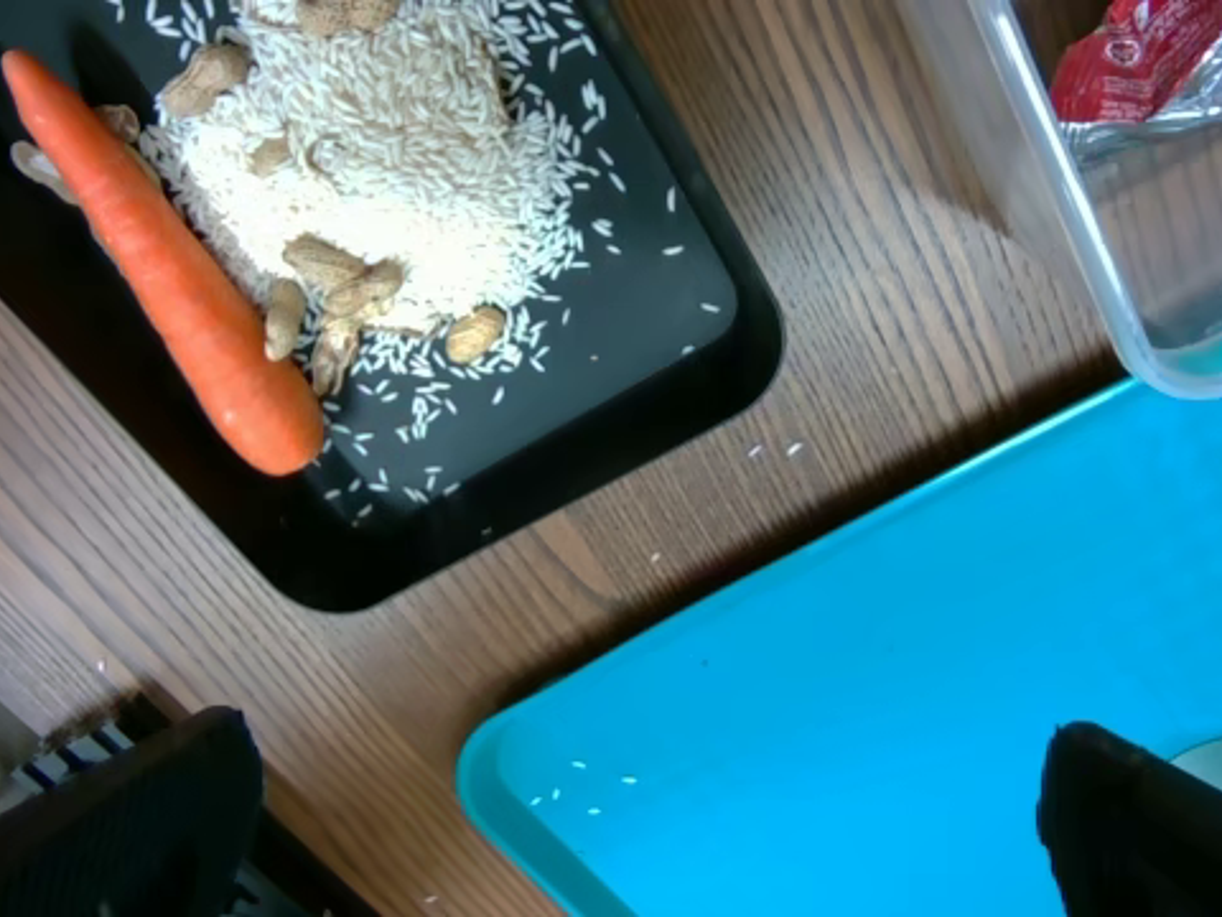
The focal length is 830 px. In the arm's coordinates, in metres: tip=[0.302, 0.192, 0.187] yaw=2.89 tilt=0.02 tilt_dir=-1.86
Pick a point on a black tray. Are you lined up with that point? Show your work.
Black tray: at (658, 365)
Going straight down, the gripper lands at: (650, 311)
Offset right in the picture ~ 0.003 m
Offset up in the picture ~ -0.018 m
Picture right, in the arm's axes = (cos(yaw), sin(yaw)) = (cos(2.89), sin(2.89)) = (-0.969, 0.249)
Picture up, in the arm's axes = (-sin(yaw), cos(yaw)) = (-0.249, -0.969)
Move = offset right * picture right + offset up * picture up = 0.003 * (-0.969, 0.249) + (-0.018) * (-0.249, -0.969) = (0.002, 0.018) m
Goal = tip + move = (0.302, 0.192) + (0.002, 0.018) = (0.304, 0.210) m
Distance to move = sqrt(0.002**2 + 0.018**2) = 0.018 m
Lined up (within 0.02 m)? 0.018 < 0.02, so yes
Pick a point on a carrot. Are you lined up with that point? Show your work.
Carrot: at (255, 398)
Going straight down, the gripper lands at: (650, 311)
Offset right in the picture ~ -0.123 m
Offset up in the picture ~ -0.021 m
Picture right, in the arm's axes = (cos(yaw), sin(yaw)) = (cos(2.89), sin(2.89)) = (-0.969, 0.249)
Picture up, in the arm's axes = (-sin(yaw), cos(yaw)) = (-0.249, -0.969)
Move = offset right * picture right + offset up * picture up = -0.123 * (-0.969, 0.249) + (-0.021) * (-0.249, -0.969) = (0.124, -0.010) m
Goal = tip + move = (0.302, 0.192) + (0.124, -0.010) = (0.426, 0.182) m
Distance to move = sqrt(0.124**2 + (-0.010)**2) = 0.124 m
Lined up (within 0.02 m)? 0.124 >= 0.02, so no
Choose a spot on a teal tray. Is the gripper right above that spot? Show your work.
Teal tray: at (1172, 574)
Going straight down, the gripper lands at: (650, 311)
Offset right in the picture ~ 0.199 m
Offset up in the picture ~ -0.098 m
Picture right, in the arm's axes = (cos(yaw), sin(yaw)) = (cos(2.89), sin(2.89)) = (-0.969, 0.249)
Picture up, in the arm's axes = (-sin(yaw), cos(yaw)) = (-0.249, -0.969)
Move = offset right * picture right + offset up * picture up = 0.199 * (-0.969, 0.249) + (-0.098) * (-0.249, -0.969) = (-0.168, 0.145) m
Goal = tip + move = (0.302, 0.192) + (-0.168, 0.145) = (0.134, 0.337) m
Distance to move = sqrt((-0.168)**2 + 0.145**2) = 0.222 m
Lined up (within 0.02 m)? 0.222 >= 0.02, so no
